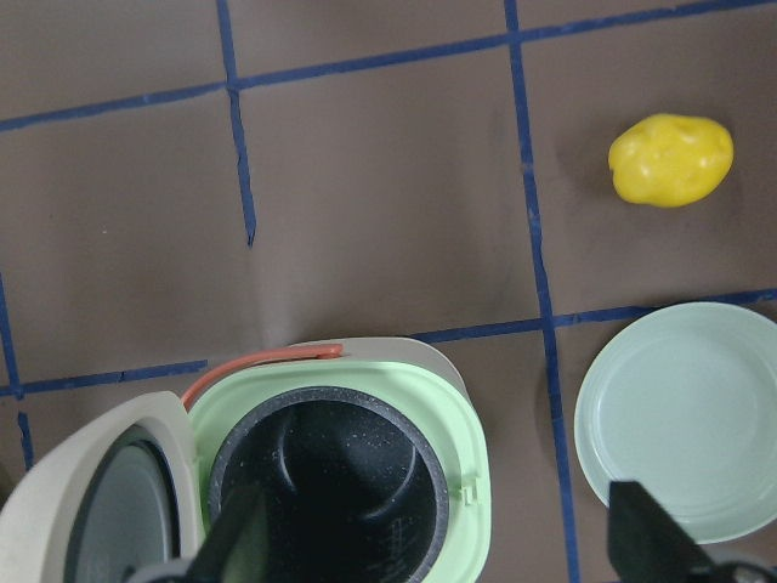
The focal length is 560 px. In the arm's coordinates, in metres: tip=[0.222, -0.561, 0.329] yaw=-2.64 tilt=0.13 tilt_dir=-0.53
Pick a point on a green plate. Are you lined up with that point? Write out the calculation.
Green plate: at (675, 415)
Where the gripper would land: (433, 394)
Error right in the picture ≈ 0.201 m
Error up in the picture ≈ -0.051 m
Picture right, in the arm's axes = (cos(yaw), sin(yaw)) = (cos(-2.64), sin(-2.64)) = (-0.877, -0.481)
Picture up, in the arm's axes = (-sin(yaw), cos(yaw)) = (0.481, -0.877)
Move = error right × picture right + error up × picture up = 0.201 × (-0.877, -0.481) + (-0.051) × (0.481, -0.877) = (-0.201, -0.052) m
New position = tip + move = (0.222, -0.561) + (-0.201, -0.052) = (0.021, -0.613) m
Distance to move = √((-0.201)² + (-0.052)²) = 0.208 m
Lined up (within 0.02 m)? 0.208 ≥ 0.02, so no
